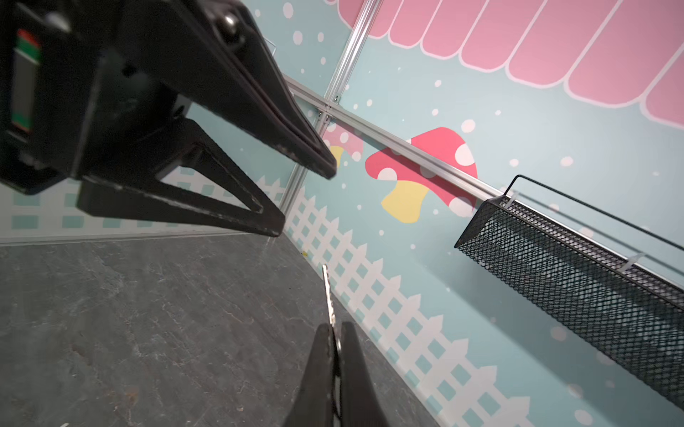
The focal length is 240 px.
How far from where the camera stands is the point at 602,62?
40.9cm

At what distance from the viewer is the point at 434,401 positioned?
1.761 feet

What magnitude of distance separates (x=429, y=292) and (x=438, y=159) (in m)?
0.29

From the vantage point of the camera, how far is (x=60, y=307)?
35.3 centimetres

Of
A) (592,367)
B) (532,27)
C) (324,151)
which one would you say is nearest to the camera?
(324,151)

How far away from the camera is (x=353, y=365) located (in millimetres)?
70

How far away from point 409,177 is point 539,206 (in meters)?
0.26

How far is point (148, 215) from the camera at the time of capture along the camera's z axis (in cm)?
9.7

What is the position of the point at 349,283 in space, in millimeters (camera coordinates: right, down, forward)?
(39, 215, 696)

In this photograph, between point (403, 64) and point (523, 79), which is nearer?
point (523, 79)

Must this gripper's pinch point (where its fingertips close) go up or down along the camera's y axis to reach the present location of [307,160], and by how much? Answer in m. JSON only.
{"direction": "up", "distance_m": 0.068}

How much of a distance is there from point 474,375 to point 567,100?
0.53m

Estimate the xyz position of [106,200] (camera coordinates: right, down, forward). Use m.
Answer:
(-0.086, -0.001, 0.089)

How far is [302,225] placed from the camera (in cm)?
82.9

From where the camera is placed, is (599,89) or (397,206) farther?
(397,206)

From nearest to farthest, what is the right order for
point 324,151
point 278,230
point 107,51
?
point 107,51 → point 324,151 → point 278,230

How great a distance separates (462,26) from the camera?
550 millimetres

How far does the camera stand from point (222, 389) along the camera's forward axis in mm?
363

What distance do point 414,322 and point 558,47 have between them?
0.60 meters

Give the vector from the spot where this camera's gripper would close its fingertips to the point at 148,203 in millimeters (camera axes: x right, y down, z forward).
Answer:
(-74, -51, 1)

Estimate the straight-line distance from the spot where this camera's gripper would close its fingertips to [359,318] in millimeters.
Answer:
630

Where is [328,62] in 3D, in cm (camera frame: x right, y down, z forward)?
(-2.2, -38.8, 69.9)

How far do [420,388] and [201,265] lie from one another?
569 millimetres

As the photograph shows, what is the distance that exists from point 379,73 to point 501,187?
427 millimetres

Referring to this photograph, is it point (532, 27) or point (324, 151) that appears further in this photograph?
point (532, 27)

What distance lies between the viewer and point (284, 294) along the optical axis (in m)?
0.59

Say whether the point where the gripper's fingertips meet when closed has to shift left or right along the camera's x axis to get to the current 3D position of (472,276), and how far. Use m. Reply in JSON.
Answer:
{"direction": "right", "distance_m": 0.291}
